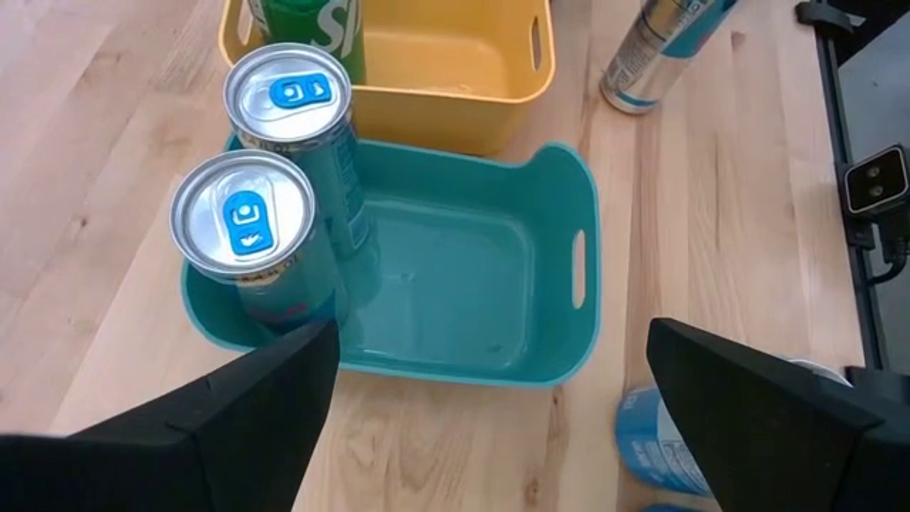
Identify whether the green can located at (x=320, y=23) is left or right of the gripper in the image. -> Left.
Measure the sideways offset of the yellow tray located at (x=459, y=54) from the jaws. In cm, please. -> Left by 1.1 cm.
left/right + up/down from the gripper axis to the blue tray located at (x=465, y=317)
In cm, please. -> Left by 0.6 cm, then down by 8.7 cm.
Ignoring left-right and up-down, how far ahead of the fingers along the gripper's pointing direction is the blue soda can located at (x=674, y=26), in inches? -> 10.2 in.
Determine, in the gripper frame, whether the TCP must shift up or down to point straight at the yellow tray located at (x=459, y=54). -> Up.
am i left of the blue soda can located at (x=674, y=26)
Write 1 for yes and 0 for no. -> 1
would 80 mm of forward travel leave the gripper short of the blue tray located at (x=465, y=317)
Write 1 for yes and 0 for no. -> 1
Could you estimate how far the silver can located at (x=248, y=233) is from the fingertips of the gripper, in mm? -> 113 mm.
